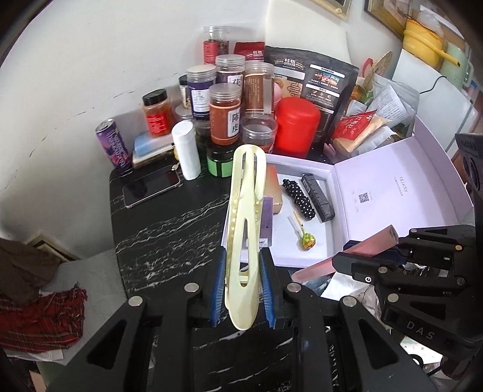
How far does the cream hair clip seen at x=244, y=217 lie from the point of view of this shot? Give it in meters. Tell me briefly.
Maybe 0.114 m.
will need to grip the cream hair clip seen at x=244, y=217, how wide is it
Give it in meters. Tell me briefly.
Best guess: 0.021 m.
